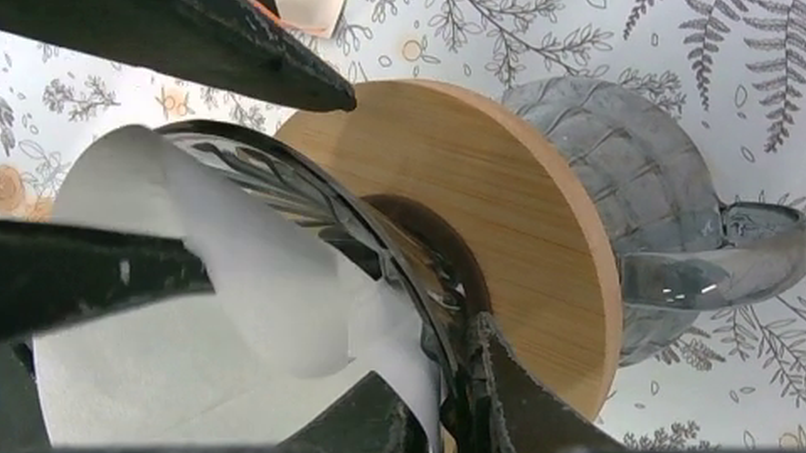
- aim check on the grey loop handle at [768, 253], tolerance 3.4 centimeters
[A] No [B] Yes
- A
